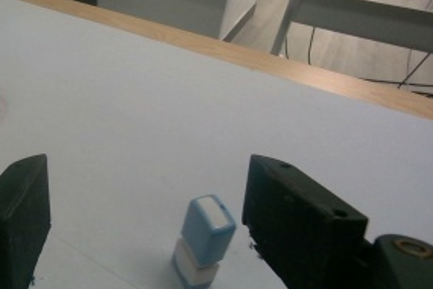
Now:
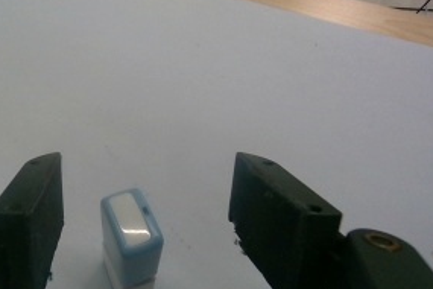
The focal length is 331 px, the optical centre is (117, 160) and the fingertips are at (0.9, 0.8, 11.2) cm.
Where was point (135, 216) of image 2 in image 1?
[216, 210]
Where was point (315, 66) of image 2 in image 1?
[319, 124]
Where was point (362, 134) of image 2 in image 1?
[361, 177]
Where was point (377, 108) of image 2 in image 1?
[371, 158]
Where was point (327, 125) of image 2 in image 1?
[333, 169]
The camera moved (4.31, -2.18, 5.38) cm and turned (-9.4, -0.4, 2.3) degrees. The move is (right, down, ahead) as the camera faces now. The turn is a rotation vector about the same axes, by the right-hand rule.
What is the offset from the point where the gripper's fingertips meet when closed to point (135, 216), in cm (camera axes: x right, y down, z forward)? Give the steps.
Same point in image 1: (216, 210)
Lens distortion: small
Corrected for the turn = (216, 210) rotated by (9.4, 0.4, -2.3) degrees = (218, 151)
Shift in x = 218 - 135 = 83 px
Pixels from centre = 218 - 117 = 101 px
Depth = (focal length * move right - pixels from centre * move ahead) / shift = (331 * 4.31 - 101 * 5.38) / 83 = (1426.61 - 543.38) / 83 = 883.23 / 83 = 10.6 cm
Right of the camera = (x - centre x) * depth / focal length = (135 - 117) * 10.6 / 331 = 0.6 cm
Down from the camera = (y - centre y) * depth / focal length = (216 - 160) * 10.6 / 331 = 1.8 cm
From the fingertips = (right, down, depth) - fingertips = (0.6, 1.8, 10.6) - (0.9, 0.8, 11.2) = (-0.3, 1.0, -0.6) cm
Is that point where the fingertips would close? yes
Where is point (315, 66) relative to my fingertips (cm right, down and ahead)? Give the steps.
Same point in image 1: (319, 124)
Lens distortion: small, but the point shifts too little to triangulate reliably
Depth: about 24.2 cm
Right of the camera: about 14.7 cm
Down from the camera: about -7.0 cm
From the fingertips = (right, down, depth) - fingertips = (14.7, -7.0, 24.2) - (0.9, 0.8, 11.2) = (13.8, -7.8, 13.0) cm
Is that point where the fingertips would close? no
